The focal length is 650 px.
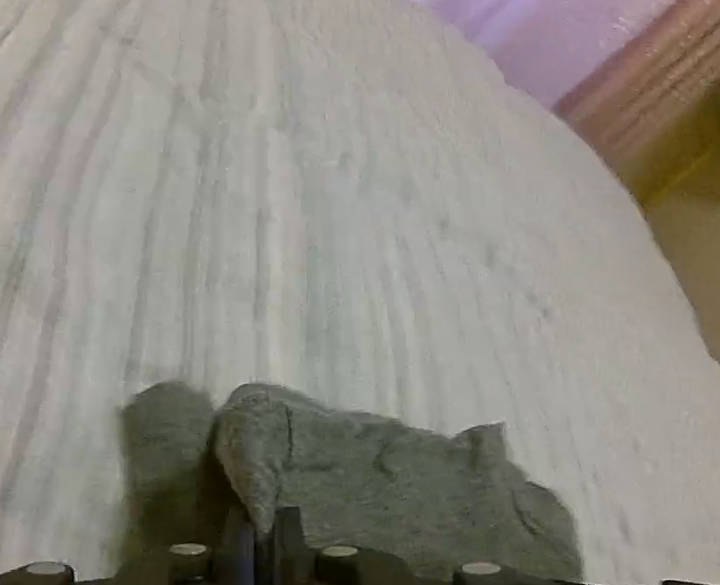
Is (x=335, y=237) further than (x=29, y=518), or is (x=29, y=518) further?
(x=335, y=237)

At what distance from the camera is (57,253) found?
20.6 cm

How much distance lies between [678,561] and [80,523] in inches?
18.40

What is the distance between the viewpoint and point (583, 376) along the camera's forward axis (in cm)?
49.7

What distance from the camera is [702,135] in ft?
5.845

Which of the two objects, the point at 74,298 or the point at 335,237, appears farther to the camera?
the point at 335,237

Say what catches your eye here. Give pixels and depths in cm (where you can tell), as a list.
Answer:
- small grey garment (403, 477)
- white ribbed bedcover (18, 197): 20.9 cm

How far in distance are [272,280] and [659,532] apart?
365mm

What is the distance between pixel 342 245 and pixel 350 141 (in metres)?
0.128

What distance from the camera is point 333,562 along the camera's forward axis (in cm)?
10.0

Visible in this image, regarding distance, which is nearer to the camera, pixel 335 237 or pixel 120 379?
pixel 120 379

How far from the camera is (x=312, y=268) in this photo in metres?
0.312

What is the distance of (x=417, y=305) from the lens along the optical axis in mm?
365

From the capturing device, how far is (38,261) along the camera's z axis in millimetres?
198

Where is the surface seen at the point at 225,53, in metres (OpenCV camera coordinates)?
(-0.084, -0.159, 0.405)

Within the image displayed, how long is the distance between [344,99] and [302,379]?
30.2 cm

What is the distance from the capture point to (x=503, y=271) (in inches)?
19.69

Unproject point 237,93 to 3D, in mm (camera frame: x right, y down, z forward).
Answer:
(-71, -122, 378)
